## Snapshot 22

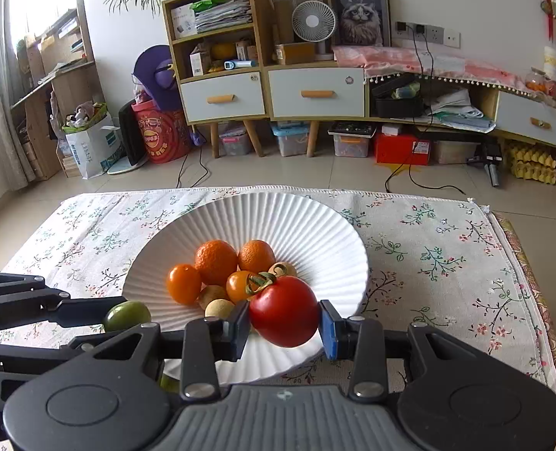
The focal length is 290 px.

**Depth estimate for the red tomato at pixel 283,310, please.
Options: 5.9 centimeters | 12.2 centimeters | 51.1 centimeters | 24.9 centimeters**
12.2 centimeters

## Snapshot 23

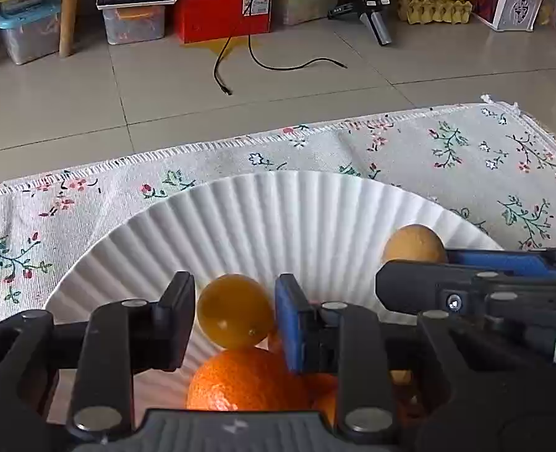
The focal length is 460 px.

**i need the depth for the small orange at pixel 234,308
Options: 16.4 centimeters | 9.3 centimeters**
16.4 centimeters

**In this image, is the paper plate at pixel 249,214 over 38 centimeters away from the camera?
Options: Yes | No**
No

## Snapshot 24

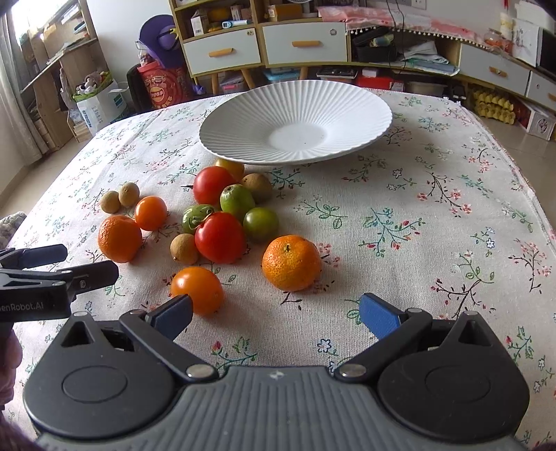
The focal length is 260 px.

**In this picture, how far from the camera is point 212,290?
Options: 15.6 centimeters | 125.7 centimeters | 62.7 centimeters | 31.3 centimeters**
15.6 centimeters

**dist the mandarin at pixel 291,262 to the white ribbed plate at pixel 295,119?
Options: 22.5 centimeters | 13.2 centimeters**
22.5 centimeters

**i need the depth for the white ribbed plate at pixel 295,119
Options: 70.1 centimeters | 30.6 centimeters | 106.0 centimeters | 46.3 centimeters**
30.6 centimeters

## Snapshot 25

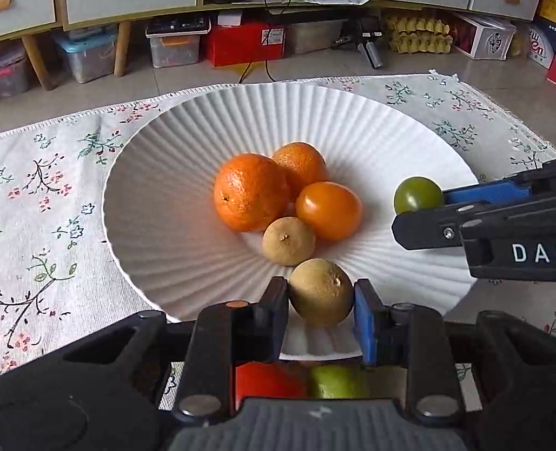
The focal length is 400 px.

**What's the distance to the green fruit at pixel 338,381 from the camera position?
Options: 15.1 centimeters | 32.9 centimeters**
15.1 centimeters

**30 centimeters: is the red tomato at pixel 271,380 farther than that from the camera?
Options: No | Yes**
No

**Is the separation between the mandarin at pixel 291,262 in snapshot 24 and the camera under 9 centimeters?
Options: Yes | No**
No

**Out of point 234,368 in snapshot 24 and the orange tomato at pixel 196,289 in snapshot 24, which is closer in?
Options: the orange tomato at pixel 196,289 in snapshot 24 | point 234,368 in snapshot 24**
point 234,368 in snapshot 24

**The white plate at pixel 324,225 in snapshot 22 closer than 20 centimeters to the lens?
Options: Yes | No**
No

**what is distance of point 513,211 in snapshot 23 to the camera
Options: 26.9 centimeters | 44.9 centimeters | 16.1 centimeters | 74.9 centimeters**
26.9 centimeters

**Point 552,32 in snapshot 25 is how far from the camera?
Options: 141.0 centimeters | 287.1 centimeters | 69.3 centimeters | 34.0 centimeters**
141.0 centimeters

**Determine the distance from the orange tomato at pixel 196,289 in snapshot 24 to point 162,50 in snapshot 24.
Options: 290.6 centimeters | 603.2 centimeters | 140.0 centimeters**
140.0 centimeters

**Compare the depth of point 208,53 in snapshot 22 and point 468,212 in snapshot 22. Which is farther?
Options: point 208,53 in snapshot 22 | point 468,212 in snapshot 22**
point 208,53 in snapshot 22

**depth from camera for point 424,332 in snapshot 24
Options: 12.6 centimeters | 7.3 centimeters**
7.3 centimeters

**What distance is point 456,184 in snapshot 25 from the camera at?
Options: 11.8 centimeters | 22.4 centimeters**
22.4 centimeters

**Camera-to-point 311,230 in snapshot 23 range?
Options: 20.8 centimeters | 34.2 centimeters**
20.8 centimeters

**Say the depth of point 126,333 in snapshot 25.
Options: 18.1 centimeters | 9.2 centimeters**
9.2 centimeters

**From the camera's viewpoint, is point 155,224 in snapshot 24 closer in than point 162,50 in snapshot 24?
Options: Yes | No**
Yes

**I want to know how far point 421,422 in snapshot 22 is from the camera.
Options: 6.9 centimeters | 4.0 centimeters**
4.0 centimeters

